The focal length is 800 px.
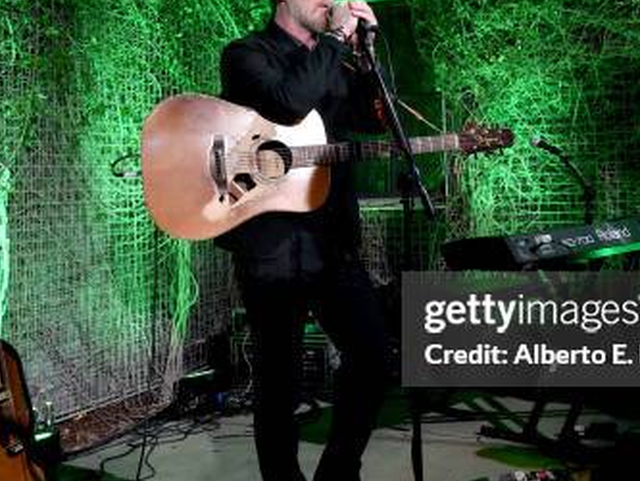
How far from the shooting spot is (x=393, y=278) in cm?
516

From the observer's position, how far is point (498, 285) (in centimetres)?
420

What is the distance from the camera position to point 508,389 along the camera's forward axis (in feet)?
15.4

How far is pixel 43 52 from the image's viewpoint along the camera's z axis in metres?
3.98

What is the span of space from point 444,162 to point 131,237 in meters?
1.97

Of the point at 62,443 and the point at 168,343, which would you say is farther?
the point at 168,343

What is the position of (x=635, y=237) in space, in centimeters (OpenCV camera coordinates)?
(144, -2, 373)

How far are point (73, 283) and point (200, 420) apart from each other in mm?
1039

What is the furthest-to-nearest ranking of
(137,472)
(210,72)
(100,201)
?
(210,72), (100,201), (137,472)

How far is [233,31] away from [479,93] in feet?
5.27

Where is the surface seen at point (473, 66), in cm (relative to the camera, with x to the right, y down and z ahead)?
(92, -104, 479)

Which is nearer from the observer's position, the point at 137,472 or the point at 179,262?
the point at 137,472

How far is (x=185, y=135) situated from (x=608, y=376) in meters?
2.82

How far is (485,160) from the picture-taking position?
4807 mm

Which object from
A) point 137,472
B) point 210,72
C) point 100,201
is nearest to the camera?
point 137,472

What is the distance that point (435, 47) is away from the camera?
494 centimetres

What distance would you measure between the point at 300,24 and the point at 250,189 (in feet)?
2.00

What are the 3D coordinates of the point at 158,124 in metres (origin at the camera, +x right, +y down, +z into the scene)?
(-0.60, -0.43, 2.96)

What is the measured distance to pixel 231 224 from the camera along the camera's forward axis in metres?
2.80

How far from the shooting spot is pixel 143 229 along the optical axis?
469 centimetres

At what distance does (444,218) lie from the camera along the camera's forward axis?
5.04 m

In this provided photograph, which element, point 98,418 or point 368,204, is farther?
point 368,204

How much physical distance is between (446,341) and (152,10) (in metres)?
2.55
